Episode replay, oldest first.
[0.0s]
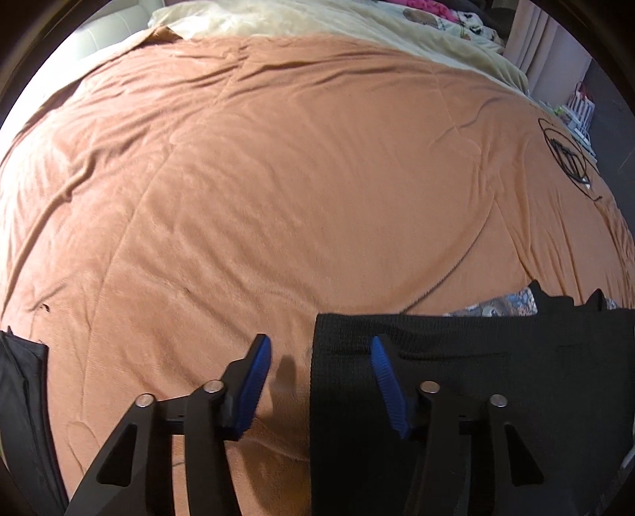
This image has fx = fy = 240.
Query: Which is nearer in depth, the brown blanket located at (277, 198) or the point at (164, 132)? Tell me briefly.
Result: the brown blanket located at (277, 198)
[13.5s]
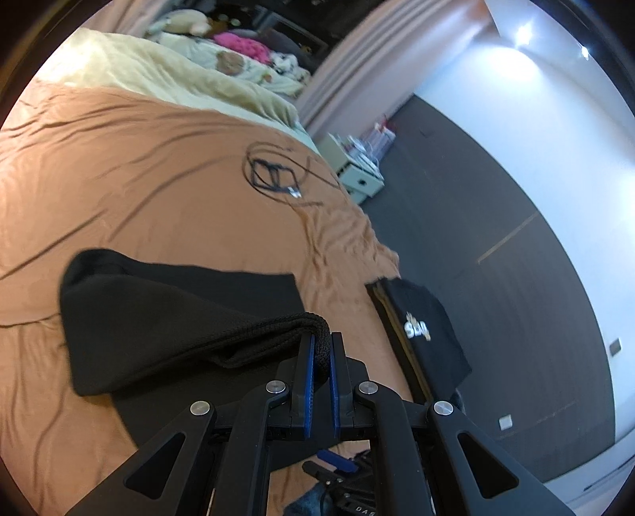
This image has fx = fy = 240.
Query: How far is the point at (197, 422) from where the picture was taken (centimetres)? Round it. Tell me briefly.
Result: Depth: 6 centimetres.
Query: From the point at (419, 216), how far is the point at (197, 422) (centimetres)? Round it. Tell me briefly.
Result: 168 centimetres or so.
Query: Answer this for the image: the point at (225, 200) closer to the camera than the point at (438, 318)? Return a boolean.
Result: True
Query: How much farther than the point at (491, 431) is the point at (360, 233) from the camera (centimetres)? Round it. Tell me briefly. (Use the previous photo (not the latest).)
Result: It's 13 centimetres farther away.
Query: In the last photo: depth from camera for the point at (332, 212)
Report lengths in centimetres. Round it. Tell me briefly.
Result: It's 77 centimetres away.
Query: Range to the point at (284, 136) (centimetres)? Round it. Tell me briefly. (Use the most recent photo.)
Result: 87 centimetres, roughly.
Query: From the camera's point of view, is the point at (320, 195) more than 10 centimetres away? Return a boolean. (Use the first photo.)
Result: True
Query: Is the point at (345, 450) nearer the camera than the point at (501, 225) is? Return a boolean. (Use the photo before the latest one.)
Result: True
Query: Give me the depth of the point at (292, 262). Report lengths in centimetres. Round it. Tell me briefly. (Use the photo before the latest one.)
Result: About 17 centimetres.
